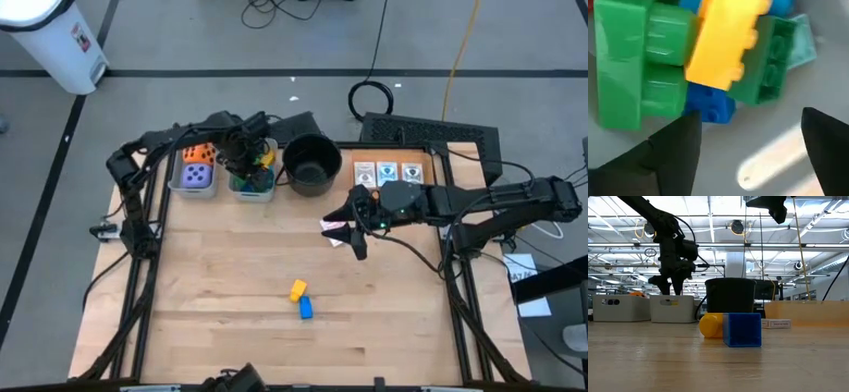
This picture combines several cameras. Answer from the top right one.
<question>What is the depth value of the yellow block located at (735, 7) in centimeters? Round it. Tell me briefly.</question>
<answer>9 cm or so.</answer>
<question>To point my fingers straight at the yellow block located at (735, 7), up or down in my image? Tell me briefly.</question>
<answer>Up, toward the yellow block located at (735, 7).</answer>
